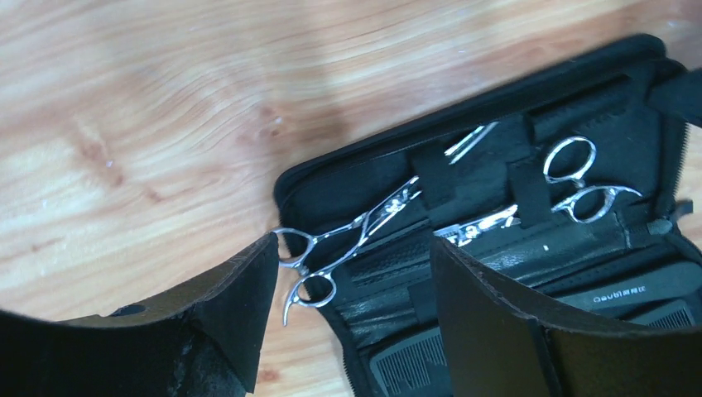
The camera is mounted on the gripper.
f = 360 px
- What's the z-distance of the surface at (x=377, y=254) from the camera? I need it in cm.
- 20.6 centimeters
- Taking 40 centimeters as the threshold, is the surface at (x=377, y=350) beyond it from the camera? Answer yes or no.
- no
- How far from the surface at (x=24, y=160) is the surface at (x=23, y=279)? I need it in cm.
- 7.4 centimeters
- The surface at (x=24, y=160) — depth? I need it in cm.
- 18.2 centimeters
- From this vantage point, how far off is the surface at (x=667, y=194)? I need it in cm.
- 20.3 centimeters
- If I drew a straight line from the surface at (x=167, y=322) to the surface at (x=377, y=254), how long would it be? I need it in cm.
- 15.1 centimeters
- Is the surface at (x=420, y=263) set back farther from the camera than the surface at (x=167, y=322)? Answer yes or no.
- yes
